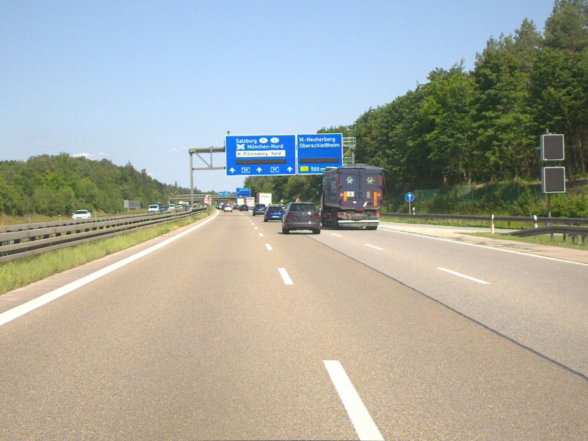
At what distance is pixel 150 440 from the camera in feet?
26.1

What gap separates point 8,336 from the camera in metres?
14.1

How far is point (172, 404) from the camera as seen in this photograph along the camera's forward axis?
31.1ft

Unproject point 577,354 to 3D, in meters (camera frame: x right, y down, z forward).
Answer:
(2.84, 1.33, 12.61)

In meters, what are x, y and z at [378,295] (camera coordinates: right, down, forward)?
(1.37, 1.21, 20.49)

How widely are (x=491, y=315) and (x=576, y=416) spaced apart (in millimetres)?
8073

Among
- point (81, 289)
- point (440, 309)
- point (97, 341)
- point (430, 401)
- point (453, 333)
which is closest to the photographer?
point (430, 401)

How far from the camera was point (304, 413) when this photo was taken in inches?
356

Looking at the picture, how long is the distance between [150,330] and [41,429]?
6249 millimetres

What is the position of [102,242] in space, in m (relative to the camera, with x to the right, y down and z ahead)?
(-5.34, 0.62, 35.06)

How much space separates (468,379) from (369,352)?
6.54 feet

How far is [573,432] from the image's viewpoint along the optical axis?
328 inches

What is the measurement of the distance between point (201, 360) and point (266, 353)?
870mm

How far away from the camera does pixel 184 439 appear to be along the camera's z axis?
8187 mm

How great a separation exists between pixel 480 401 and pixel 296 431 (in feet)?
6.30

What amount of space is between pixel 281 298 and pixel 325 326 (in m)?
4.34

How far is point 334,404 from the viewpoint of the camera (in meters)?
9.48

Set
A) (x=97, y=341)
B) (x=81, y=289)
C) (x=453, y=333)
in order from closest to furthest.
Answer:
(x=97, y=341) → (x=453, y=333) → (x=81, y=289)

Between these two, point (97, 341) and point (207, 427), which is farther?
point (97, 341)

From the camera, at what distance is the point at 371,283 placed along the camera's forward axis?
76.6 ft

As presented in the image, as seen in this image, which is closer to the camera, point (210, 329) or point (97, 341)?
point (97, 341)

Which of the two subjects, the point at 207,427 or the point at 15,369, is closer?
the point at 207,427

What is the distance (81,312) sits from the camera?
55.9 feet
